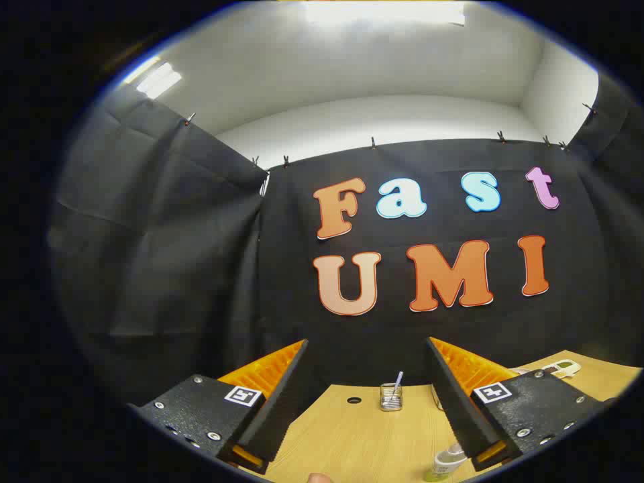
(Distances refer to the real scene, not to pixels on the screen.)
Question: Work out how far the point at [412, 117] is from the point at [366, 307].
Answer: Approx. 1.587 m.

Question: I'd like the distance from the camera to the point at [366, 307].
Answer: Approx. 0.810 m.

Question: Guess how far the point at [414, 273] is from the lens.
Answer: Approx. 0.784 m.

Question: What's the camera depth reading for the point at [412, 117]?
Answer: Approx. 1.347 m.

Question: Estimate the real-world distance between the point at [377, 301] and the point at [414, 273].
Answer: Approx. 0.192 m.

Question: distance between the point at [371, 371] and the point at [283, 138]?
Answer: Approx. 1.897 m.

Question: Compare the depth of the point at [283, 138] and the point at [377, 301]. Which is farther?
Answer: The point at [283, 138].

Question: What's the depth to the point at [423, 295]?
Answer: Approx. 0.738 m.

